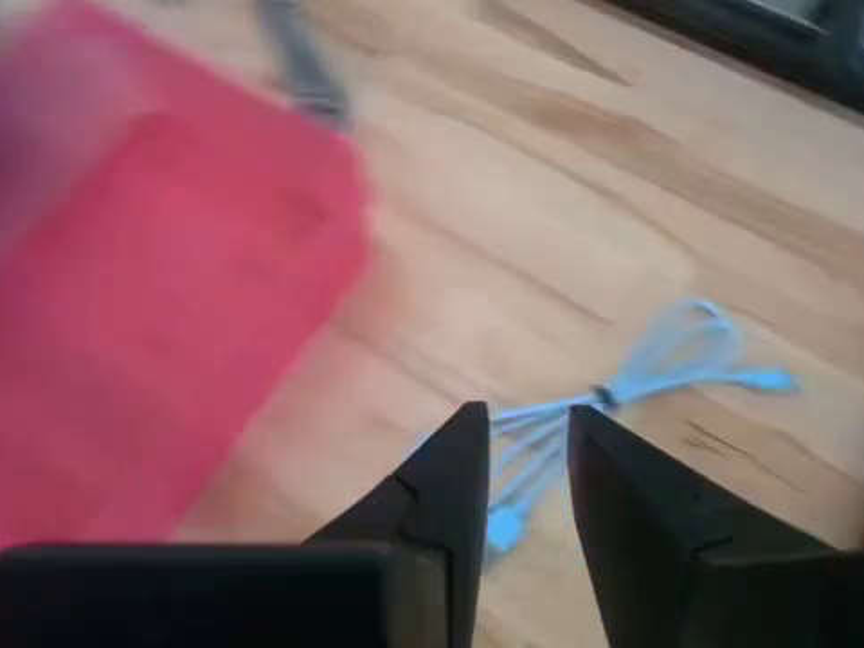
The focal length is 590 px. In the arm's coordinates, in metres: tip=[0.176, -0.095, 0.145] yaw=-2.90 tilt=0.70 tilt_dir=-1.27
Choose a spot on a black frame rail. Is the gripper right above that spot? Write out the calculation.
Black frame rail: at (810, 53)
Where the gripper would land: (518, 485)
Gap right in the image ≈ 0.155 m
Gap up in the image ≈ 0.210 m
Image right, in the arm's axes = (cos(yaw), sin(yaw)) = (cos(-2.90), sin(-2.90)) = (-0.971, -0.239)
Image up, in the arm's axes = (-sin(yaw), cos(yaw)) = (0.239, -0.971)
Move = gap right · image right + gap up · image up = 0.155 · (-0.971, -0.239) + 0.210 · (0.239, -0.971) = (-0.100, -0.241) m
New position = tip + move = (0.176, -0.095) + (-0.100, -0.241) = (0.076, -0.336) m
Length of the move = √((-0.100)² + (-0.241)²) = 0.261 m
Lined up (within 0.02 m)? 0.261 ≥ 0.02, so no
